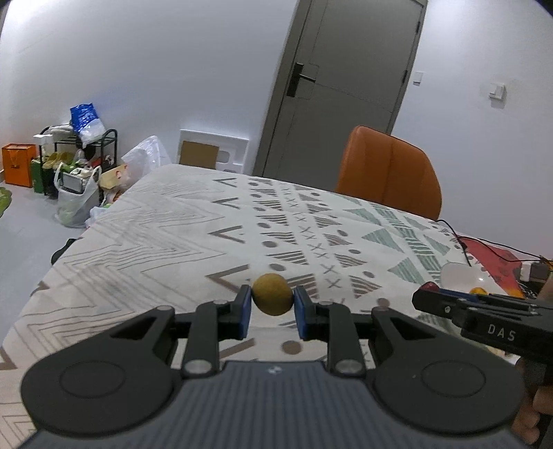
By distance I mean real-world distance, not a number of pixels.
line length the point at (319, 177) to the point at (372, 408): 178.2 cm
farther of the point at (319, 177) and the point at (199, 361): the point at (319, 177)
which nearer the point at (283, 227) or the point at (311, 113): the point at (283, 227)
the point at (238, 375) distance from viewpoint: 5.6 cm
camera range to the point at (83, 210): 122.8 cm
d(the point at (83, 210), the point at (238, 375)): 163.8 cm
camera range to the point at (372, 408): 4.3 cm
